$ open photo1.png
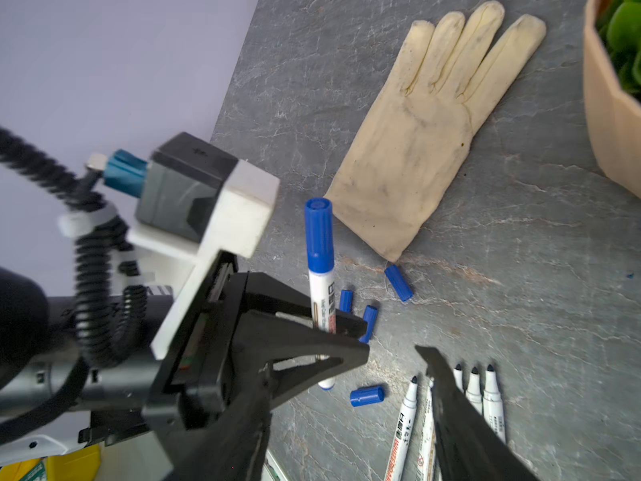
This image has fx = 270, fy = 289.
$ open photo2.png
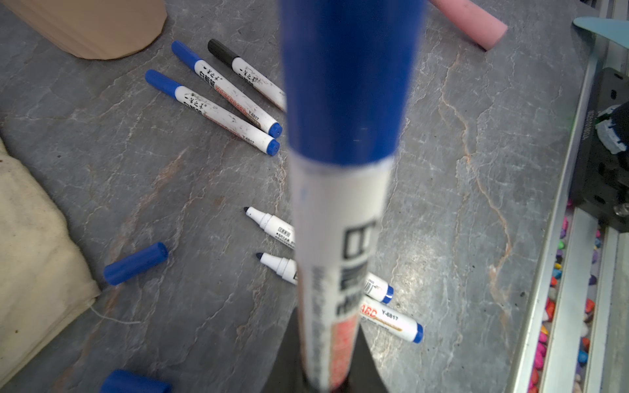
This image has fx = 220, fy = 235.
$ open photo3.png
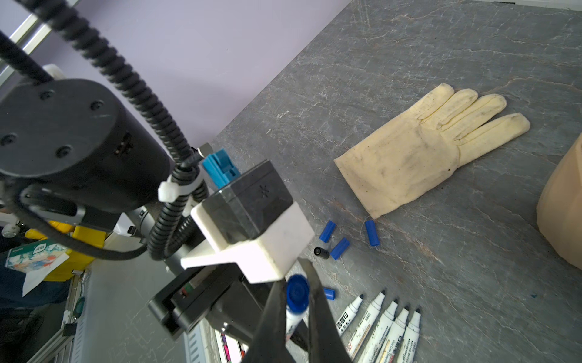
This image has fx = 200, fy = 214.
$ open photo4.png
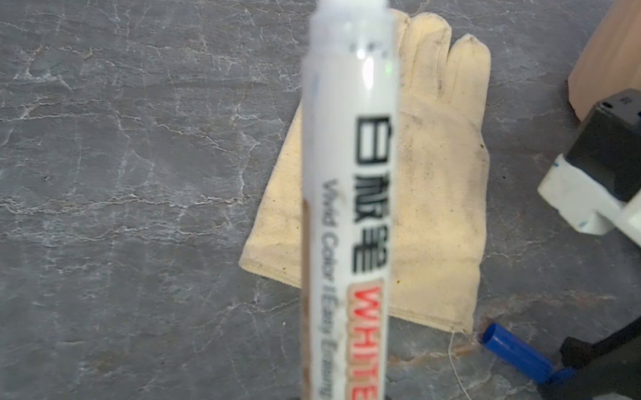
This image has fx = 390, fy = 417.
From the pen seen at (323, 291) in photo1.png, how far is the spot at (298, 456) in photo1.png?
283 mm

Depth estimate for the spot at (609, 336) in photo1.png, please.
164 mm

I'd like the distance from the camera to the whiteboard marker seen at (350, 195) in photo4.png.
50 mm

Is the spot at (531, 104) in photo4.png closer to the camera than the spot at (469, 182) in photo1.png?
Nope

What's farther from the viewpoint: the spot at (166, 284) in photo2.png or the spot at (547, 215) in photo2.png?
The spot at (547, 215) in photo2.png

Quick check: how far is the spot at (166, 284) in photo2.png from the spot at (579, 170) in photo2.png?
380 mm

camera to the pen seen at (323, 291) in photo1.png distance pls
144 mm

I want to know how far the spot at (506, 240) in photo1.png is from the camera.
212 mm

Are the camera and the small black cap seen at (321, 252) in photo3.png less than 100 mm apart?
Nope

